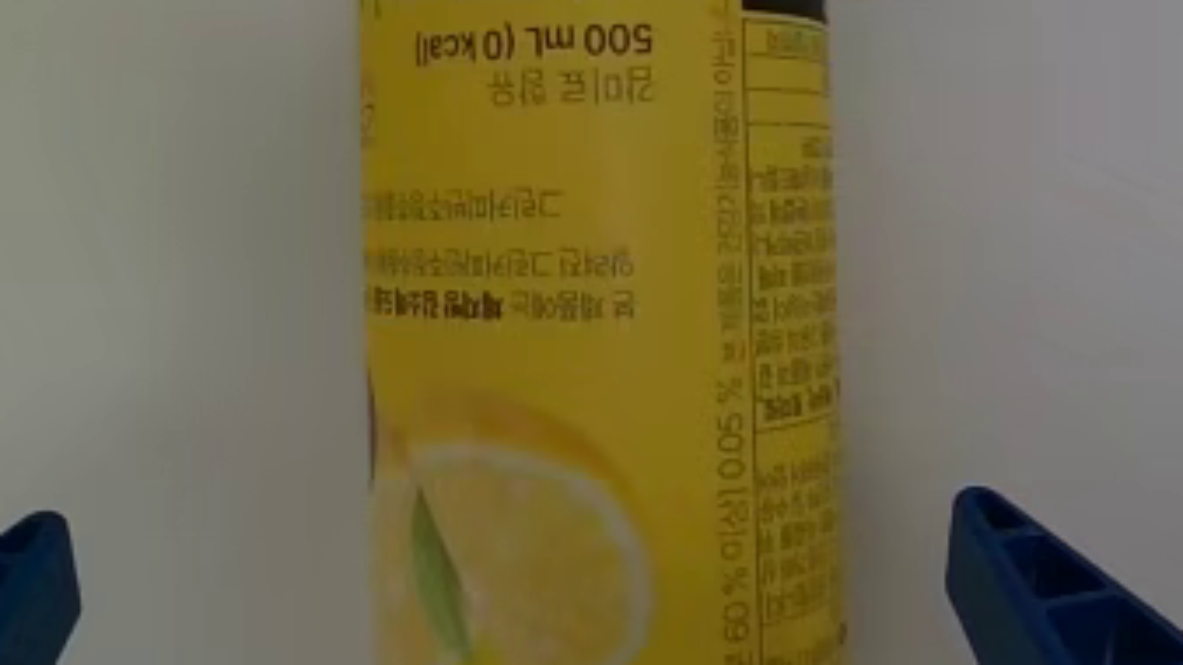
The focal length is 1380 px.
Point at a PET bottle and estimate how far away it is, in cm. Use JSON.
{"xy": [582, 421], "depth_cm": 15.9}
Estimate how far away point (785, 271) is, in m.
0.17
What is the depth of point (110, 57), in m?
0.25
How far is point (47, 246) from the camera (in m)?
0.25
